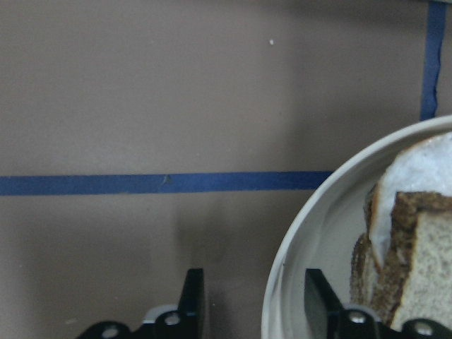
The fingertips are 2 cm off the tabletop.
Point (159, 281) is 0 cm above the tabletop.
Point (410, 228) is 5 cm above the tabletop.
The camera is 17 cm above the tabletop.
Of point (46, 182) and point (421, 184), point (46, 182) is lower.
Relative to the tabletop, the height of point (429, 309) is 5 cm.
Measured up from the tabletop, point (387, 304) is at 4 cm.
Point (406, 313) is 5 cm above the tabletop.
